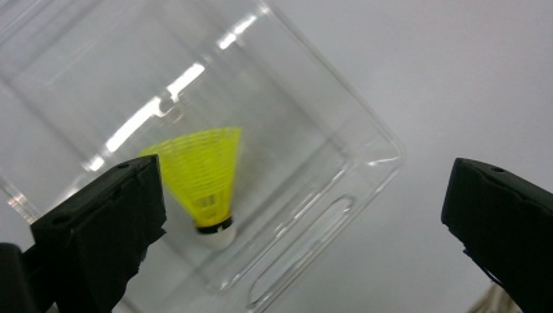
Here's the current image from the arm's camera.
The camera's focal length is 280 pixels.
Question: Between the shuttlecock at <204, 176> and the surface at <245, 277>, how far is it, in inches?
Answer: about 3.6 in

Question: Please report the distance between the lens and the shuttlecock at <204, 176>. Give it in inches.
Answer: about 7.3 in

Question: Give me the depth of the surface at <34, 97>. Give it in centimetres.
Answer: about 20.5 cm

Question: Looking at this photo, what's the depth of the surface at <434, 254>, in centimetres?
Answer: about 23.4 cm

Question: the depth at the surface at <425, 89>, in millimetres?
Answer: about 232 mm

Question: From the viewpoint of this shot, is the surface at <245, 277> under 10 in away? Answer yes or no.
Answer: yes

